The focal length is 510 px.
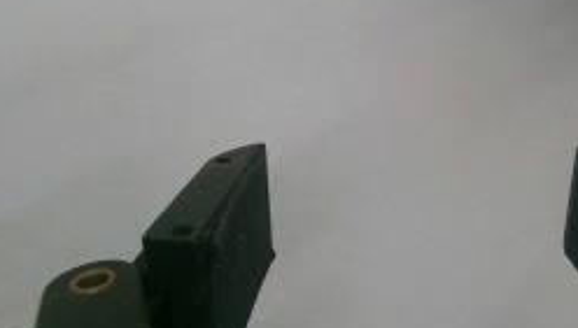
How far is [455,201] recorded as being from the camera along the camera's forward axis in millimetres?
202

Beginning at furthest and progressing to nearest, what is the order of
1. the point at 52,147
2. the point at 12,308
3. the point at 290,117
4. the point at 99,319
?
the point at 290,117 → the point at 52,147 → the point at 12,308 → the point at 99,319

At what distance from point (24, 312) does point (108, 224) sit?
1.28 inches

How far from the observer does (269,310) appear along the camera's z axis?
164 mm

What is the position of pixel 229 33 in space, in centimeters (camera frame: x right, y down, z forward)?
(-2.3, -5.4, 21.7)

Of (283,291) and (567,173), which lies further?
(567,173)

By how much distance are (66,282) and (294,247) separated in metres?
0.11

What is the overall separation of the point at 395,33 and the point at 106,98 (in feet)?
0.43

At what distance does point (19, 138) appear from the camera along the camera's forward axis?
6.89 inches

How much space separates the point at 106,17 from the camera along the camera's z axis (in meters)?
0.21

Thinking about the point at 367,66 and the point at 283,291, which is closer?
the point at 283,291

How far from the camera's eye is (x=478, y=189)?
0.21m

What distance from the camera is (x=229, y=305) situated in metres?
0.08

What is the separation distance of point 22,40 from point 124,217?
0.08 meters

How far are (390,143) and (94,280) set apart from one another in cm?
15.3

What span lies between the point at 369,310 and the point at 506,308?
0.06 m

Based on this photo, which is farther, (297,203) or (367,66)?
(367,66)

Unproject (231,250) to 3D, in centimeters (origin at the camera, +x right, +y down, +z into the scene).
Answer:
(-0.8, 1.3, 7.9)

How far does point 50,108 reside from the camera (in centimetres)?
18.3

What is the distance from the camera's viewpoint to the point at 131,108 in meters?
0.19

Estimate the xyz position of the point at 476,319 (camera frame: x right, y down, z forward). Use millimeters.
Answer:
(69, 58, 178)

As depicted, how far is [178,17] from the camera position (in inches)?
8.47

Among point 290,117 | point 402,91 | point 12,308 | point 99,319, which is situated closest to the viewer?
point 99,319
